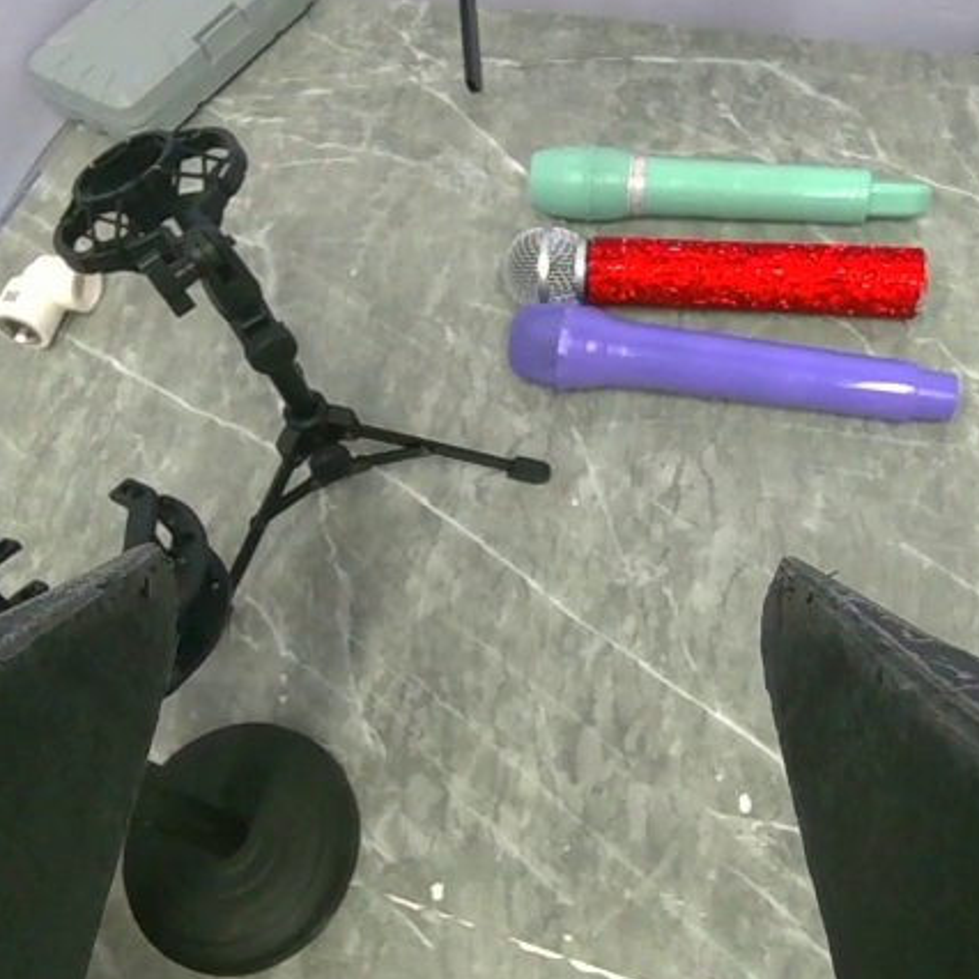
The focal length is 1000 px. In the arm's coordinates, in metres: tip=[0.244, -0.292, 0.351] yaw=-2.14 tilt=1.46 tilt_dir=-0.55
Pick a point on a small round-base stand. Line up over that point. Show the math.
Small round-base stand: at (244, 830)
Spot straight below the gripper: (611, 910)
Error right in the picture ≈ -0.163 m
Error up in the picture ≈ 0.031 m
Picture right, in the arm's axes = (cos(yaw), sin(yaw)) = (cos(-2.14), sin(-2.14)) = (-0.539, -0.842)
Picture up, in the arm's axes = (-sin(yaw), cos(yaw)) = (0.842, -0.539)
Move = error right × picture right + error up × picture up = -0.163 × (-0.539, -0.842) + 0.031 × (0.842, -0.539) = (0.114, 0.121) m
New position = tip + move = (0.244, -0.292) + (0.114, 0.121) = (0.358, -0.171) m
Distance to move = √(0.114² + 0.121²) = 0.166 m
Lined up already (within 0.02 m)? 0.166 ≥ 0.02, so no
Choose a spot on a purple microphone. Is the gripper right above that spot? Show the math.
Purple microphone: at (575, 348)
Spot straight below the gripper: (611, 910)
Error right in the picture ≈ -0.005 m
Error up in the picture ≈ 0.270 m
Picture right, in the arm's axes = (cos(yaw), sin(yaw)) = (cos(-2.14), sin(-2.14)) = (-0.539, -0.842)
Picture up, in the arm's axes = (-sin(yaw), cos(yaw)) = (0.842, -0.539)
Move = error right × picture right + error up × picture up = -0.005 × (-0.539, -0.842) + 0.270 × (0.842, -0.539) = (0.230, -0.141) m
New position = tip + move = (0.244, -0.292) + (0.230, -0.141) = (0.474, -0.433) m
Distance to move = √(0.230² + (-0.141)²) = 0.270 m
Lined up (within 0.02 m)? 0.270 ≥ 0.02, so no
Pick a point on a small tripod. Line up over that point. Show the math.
Small tripod: at (157, 187)
Spot straight below the gripper: (611, 910)
Error right in the picture ≈ -0.174 m
Error up in the picture ≈ 0.263 m
Picture right, in the arm's axes = (cos(yaw), sin(yaw)) = (cos(-2.14), sin(-2.14)) = (-0.539, -0.842)
Picture up, in the arm's axes = (-sin(yaw), cos(yaw)) = (0.842, -0.539)
Move = error right × picture right + error up × picture up = -0.174 × (-0.539, -0.842) + 0.263 × (0.842, -0.539) = (0.315, 0.005) m
New position = tip + move = (0.244, -0.292) + (0.315, 0.005) = (0.559, -0.287) m
Distance to move = √(0.315² + 0.005²) = 0.315 m
Lined up already (within 0.02 m)? 0.315 ≥ 0.02, so no
